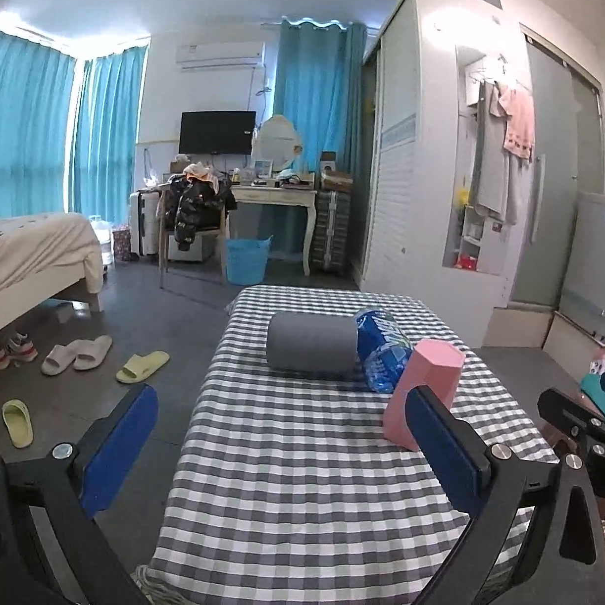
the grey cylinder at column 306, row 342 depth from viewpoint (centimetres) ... 34.1
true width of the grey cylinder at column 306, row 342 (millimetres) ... 70
